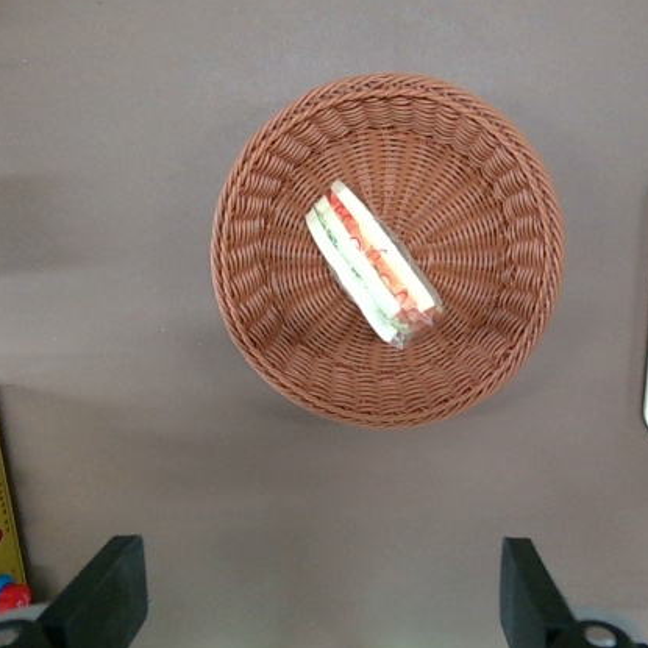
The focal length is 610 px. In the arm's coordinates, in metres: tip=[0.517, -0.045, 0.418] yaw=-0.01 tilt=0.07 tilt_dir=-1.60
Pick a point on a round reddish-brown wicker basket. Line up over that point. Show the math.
Round reddish-brown wicker basket: pixel (492, 175)
Where the gripper would land: (357, 306)
Offset right in the image ~ 0.118 m
Offset up in the image ~ 0.114 m
Image right, in the arm's axes = (cos(yaw), sin(yaw)) = (cos(-0.01), sin(-0.01)) = (1.000, -0.010)
Image up, in the arm's axes = (-sin(yaw), cos(yaw)) = (0.010, 1.000)
Move = offset right * image right + offset up * image up = 0.118 * (1.000, -0.010) + 0.114 * (0.010, 1.000) = (0.119, 0.113) m
Target = tip + move = (0.517, -0.045) + (0.119, 0.113) = (0.636, 0.068) m
Length of the move = sqrt(0.119**2 + 0.113**2) = 0.164 m
Lined up before the move (within 0.02 m)? 0.164 >= 0.02, so no
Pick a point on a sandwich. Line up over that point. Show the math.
Sandwich: pixel (372, 263)
Where the gripper would land: (357, 306)
Offset right in the image ~ 0.014 m
Offset up in the image ~ 0.047 m
Image right, in the arm's axes = (cos(yaw), sin(yaw)) = (cos(-0.01), sin(-0.01)) = (1.000, -0.010)
Image up, in the arm's axes = (-sin(yaw), cos(yaw)) = (0.010, 1.000)
Move = offset right * image right + offset up * image up = 0.014 * (1.000, -0.010) + 0.047 * (0.010, 1.000) = (0.014, 0.047) m
Target = tip + move = (0.517, -0.045) + (0.014, 0.047) = (0.531, 0.002) m
Length of the move = sqrt(0.014**2 + 0.047**2) = 0.049 m
Lined up before the move (within 0.02 m)? 0.049 >= 0.02, so no
